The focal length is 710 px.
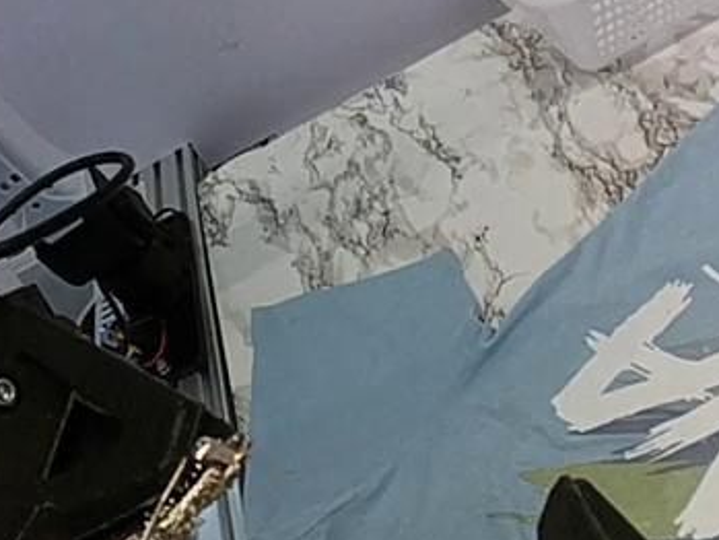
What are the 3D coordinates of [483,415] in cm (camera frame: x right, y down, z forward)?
(7.7, 9.0, 43.1)

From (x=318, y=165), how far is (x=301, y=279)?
13.6cm

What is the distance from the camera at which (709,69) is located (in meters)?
0.526

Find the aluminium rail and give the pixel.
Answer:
[227,518]

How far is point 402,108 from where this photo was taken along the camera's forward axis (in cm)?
65.8

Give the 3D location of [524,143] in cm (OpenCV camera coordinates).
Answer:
(13.6, -10.1, 56.5)

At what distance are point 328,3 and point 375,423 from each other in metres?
0.454

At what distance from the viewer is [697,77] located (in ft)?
1.730

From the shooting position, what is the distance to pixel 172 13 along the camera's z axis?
66.5cm

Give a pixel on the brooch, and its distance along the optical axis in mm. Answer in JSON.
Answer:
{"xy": [161, 538], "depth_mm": 102}

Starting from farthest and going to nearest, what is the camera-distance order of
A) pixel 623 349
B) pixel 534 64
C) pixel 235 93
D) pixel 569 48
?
1. pixel 235 93
2. pixel 534 64
3. pixel 569 48
4. pixel 623 349

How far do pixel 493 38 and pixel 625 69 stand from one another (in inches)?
6.08

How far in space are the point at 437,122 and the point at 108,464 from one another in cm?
54.5

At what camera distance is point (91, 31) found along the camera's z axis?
0.653 m

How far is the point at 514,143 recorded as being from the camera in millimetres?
571

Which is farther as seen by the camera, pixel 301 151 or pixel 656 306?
pixel 301 151

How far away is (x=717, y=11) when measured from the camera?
1.844ft

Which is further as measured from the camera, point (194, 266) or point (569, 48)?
point (194, 266)

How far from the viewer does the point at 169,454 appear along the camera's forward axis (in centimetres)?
11.2
